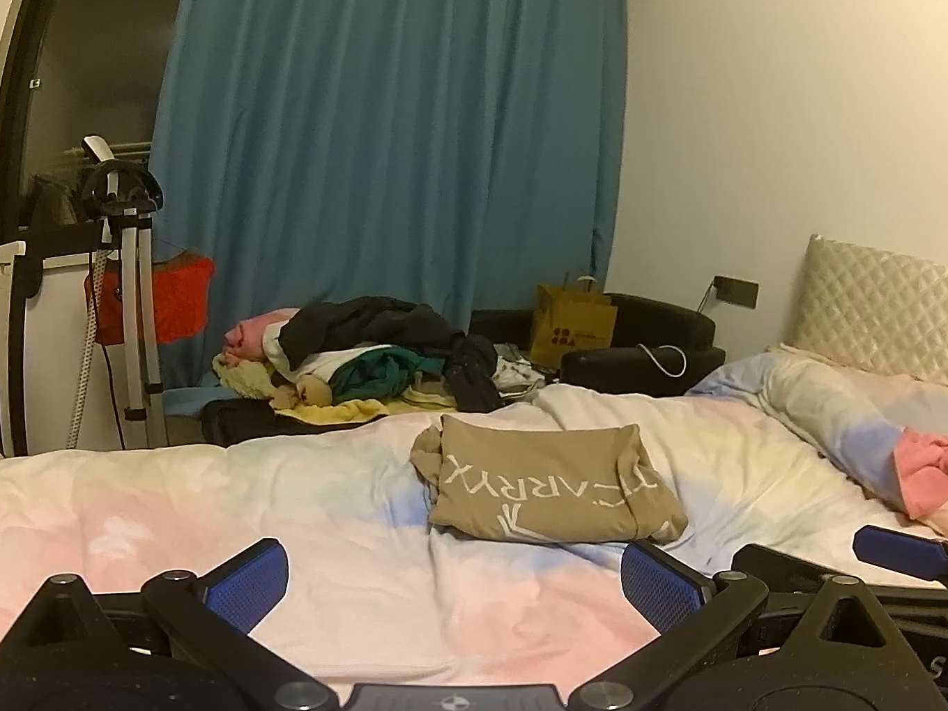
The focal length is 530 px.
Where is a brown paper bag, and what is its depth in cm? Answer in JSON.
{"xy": [569, 318], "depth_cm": 169.6}
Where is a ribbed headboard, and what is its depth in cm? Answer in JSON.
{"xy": [870, 309], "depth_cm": 119.4}
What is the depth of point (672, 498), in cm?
56.9
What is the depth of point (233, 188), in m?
1.377
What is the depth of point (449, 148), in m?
1.594
